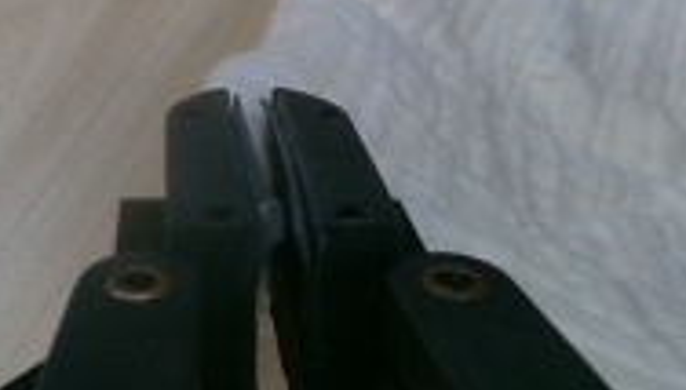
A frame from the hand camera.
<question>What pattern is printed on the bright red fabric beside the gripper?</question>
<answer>The fabric isn't red; it is white, with a wrinkled texture and no visible print.</answer>
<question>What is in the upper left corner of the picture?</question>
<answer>A light wood-look surface</answer>
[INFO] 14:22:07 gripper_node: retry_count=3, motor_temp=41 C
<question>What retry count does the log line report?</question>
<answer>3 retries</answer>
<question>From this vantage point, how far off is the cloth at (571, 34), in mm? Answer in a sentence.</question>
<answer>The distance between the lens and the cloth at (571, 34) is 234 mm.</answer>
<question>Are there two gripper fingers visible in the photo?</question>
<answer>Yes, two gripper fingers are visible.</answer>
